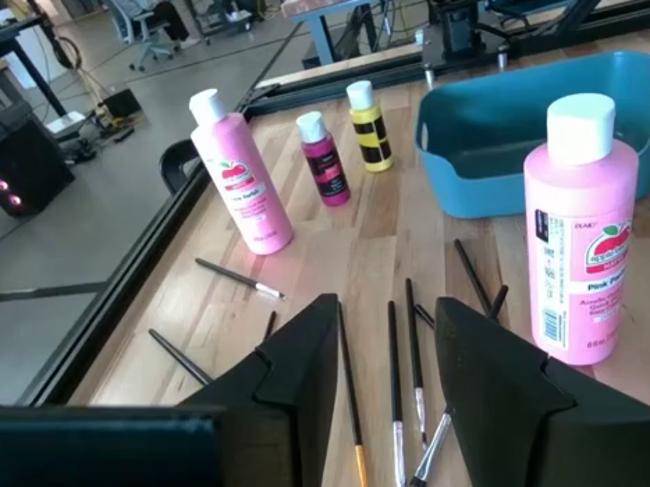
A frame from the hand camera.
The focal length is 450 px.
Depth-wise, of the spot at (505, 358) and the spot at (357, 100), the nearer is the spot at (505, 358).
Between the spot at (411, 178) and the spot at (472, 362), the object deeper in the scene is the spot at (411, 178).
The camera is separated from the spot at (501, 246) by 14.5 inches.
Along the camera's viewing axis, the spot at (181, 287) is 18.4 inches out.
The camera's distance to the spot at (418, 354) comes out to 12.3 inches.
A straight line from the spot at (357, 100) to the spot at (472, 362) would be 17.0 inches long.
